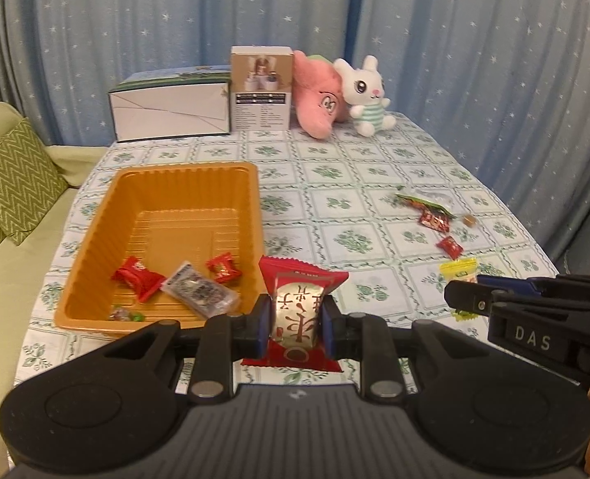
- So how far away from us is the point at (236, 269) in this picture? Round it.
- 36 cm
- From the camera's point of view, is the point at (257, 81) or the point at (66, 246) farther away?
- The point at (257, 81)
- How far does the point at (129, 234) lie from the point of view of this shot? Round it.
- 39 cm
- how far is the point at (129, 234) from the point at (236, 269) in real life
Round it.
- 17 cm
